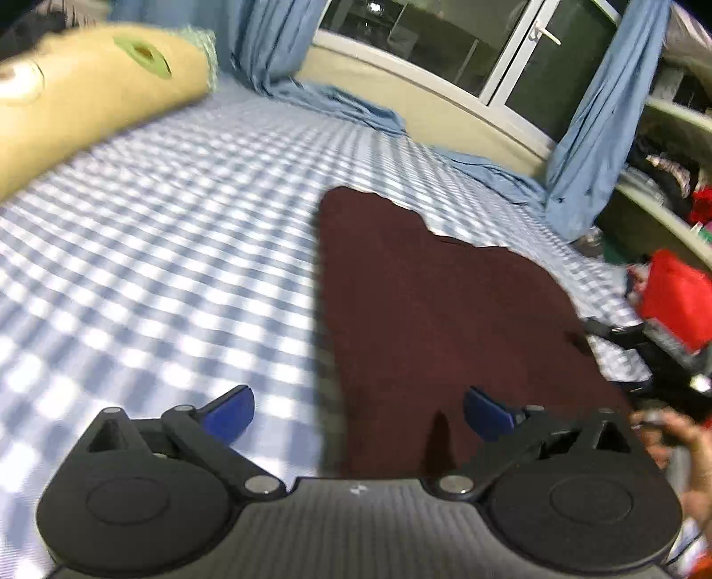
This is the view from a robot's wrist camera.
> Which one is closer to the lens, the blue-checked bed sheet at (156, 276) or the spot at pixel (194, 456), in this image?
The spot at pixel (194, 456) is the nearer one.
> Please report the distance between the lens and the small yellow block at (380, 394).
No small yellow block in view, so I can't say.
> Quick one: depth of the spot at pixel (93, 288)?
The camera is 16.8 cm from the spot at pixel (93, 288).
